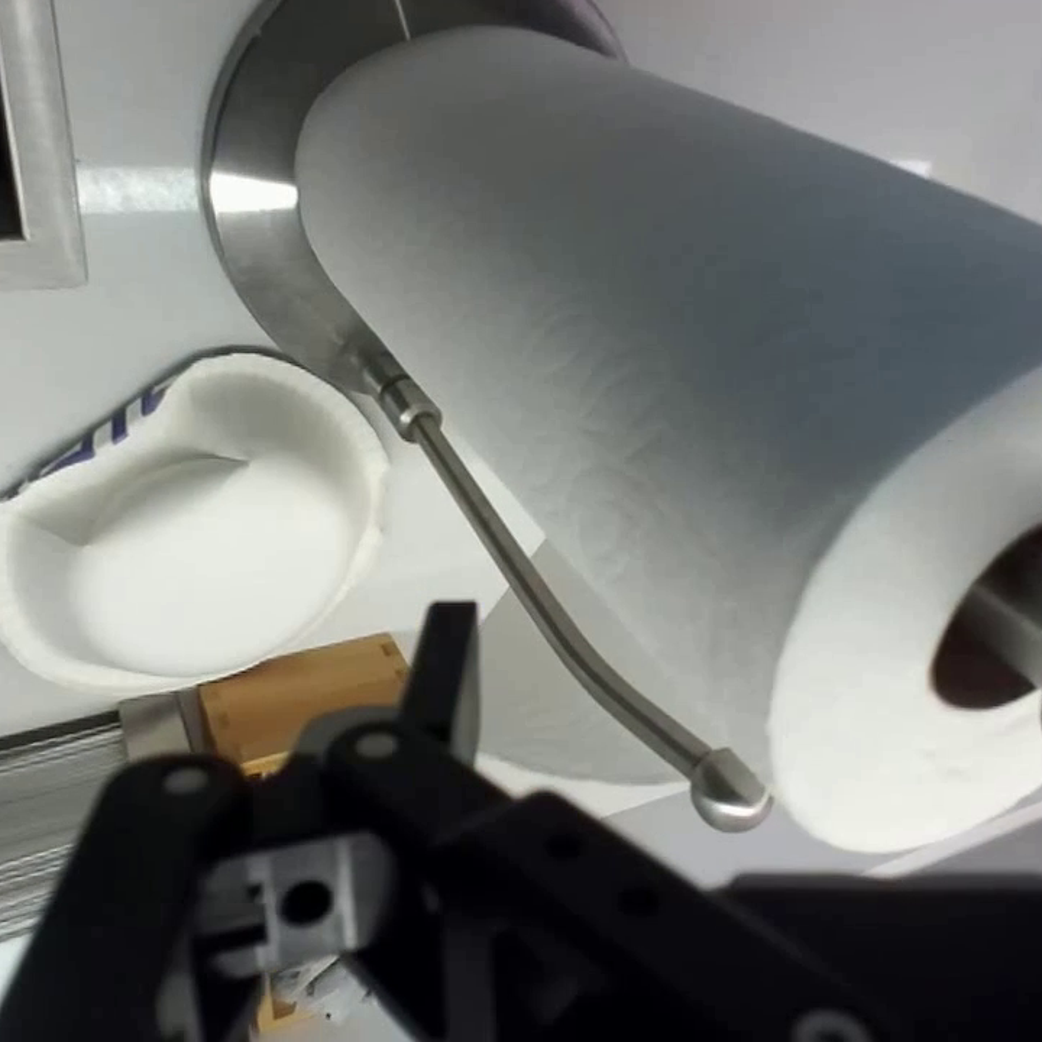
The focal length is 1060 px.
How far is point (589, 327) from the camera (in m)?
0.202
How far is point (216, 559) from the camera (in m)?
0.394
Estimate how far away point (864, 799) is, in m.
0.178
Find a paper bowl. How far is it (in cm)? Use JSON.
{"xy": [207, 534], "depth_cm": 38.8}
